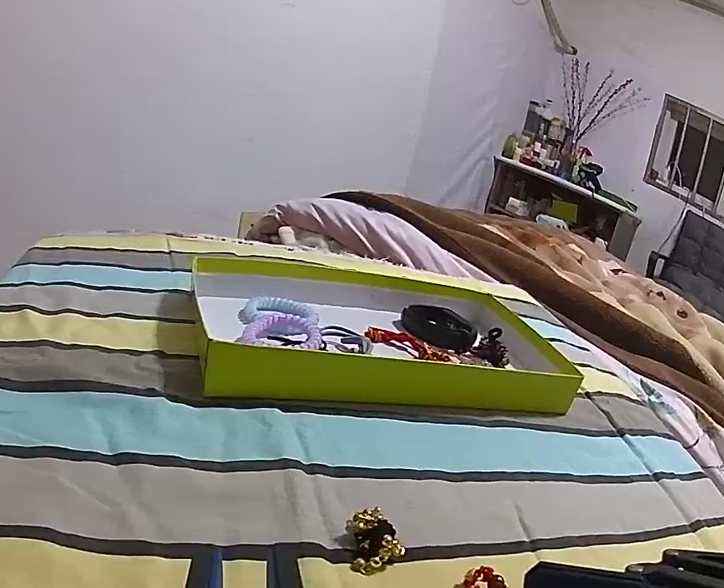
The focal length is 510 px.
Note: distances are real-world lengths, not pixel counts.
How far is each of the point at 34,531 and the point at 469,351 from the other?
329 millimetres

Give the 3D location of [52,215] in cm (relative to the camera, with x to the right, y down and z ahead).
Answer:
(-76.8, -24.5, 113.8)

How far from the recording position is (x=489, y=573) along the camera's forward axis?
0.192 metres

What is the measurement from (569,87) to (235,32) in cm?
207.5

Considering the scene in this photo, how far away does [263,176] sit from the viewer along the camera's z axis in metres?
1.603

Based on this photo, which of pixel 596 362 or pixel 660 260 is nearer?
pixel 596 362

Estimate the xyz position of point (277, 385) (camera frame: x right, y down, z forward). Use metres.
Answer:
(-0.047, 0.051, 0.279)

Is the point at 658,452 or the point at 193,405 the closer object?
the point at 193,405

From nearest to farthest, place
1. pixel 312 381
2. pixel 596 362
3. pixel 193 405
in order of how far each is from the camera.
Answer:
pixel 193 405 < pixel 312 381 < pixel 596 362

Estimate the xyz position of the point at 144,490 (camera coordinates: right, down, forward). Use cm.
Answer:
(-9.2, 8.2, 19.1)

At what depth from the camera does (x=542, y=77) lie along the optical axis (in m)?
2.678

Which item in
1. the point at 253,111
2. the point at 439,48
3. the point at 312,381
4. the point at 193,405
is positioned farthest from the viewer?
the point at 439,48

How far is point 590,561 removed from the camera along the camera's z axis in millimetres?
227

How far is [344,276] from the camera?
44.0cm

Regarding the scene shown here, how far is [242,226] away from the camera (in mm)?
1613

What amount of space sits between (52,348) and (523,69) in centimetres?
279.8

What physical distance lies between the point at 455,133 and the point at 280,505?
2285mm

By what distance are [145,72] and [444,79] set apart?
1314mm

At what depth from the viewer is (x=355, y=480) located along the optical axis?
23.8 centimetres

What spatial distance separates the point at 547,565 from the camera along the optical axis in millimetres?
182

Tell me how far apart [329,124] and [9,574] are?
173.1 cm

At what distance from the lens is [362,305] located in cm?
45.0

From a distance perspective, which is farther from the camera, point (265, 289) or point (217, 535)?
point (265, 289)
